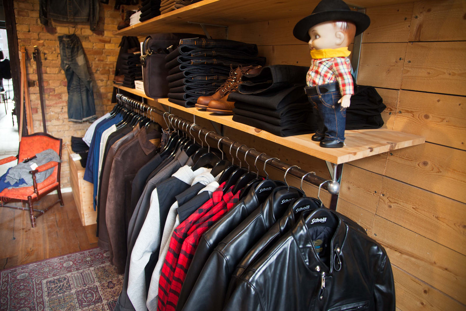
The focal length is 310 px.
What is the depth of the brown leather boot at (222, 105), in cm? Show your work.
Endpoints: (206, 107), (234, 107)
Real span: about 10.8 cm
Apparent span = 234 - 206 = 28 px
Depth = focal length * real span / apparent span = 310 * 10.8 / 28 = 119.6 cm
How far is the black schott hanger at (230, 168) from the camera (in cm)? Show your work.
Endpoints: (235, 141), (221, 184)
Real span: about 17.5 cm
Apparent span = sqrt((235 - 221)^2 + (184 - 141)^2) = 45 px
Depth = focal length * real span / apparent span = 310 * 17.5 / 45 = 120.6 cm
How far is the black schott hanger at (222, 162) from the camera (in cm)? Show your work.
Endpoints: (225, 137), (215, 177)
Real span: about 16.9 cm
Apparent span = sqrt((225 - 215)^2 + (177 - 137)^2) = 41 px
Depth = focal length * real span / apparent span = 310 * 16.9 / 41 = 127.8 cm
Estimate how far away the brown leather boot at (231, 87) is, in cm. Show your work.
Endpoints: (206, 109), (258, 65)
Real span: about 29.7 cm
Apparent span = sqrt((258 - 206)^2 + (109 - 65)^2) = 68 px
Depth = focal length * real span / apparent span = 310 * 29.7 / 68 = 135.4 cm
